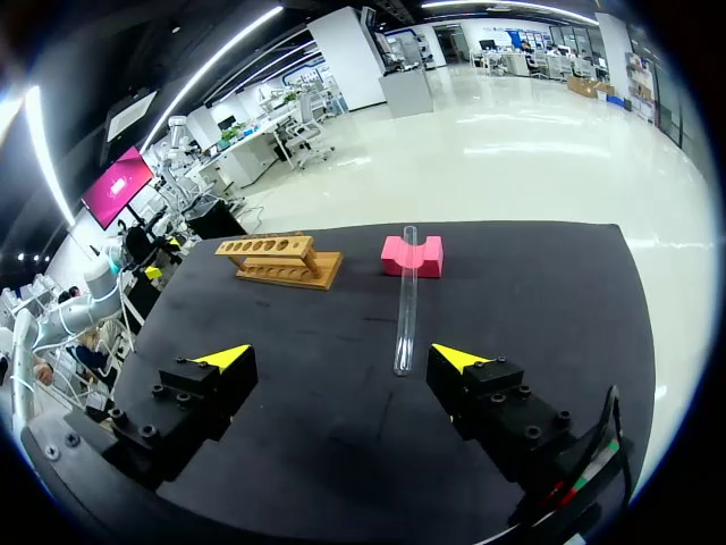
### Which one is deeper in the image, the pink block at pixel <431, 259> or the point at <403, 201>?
the point at <403, 201>

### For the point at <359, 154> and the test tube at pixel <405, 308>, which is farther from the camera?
the point at <359, 154>

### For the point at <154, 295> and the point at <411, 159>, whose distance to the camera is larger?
the point at <411, 159>

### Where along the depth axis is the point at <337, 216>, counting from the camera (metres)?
1.96 m

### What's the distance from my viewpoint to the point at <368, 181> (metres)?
2.19 m

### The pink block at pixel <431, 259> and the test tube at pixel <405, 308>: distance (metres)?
0.07 m

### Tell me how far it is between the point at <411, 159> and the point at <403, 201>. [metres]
0.73 m

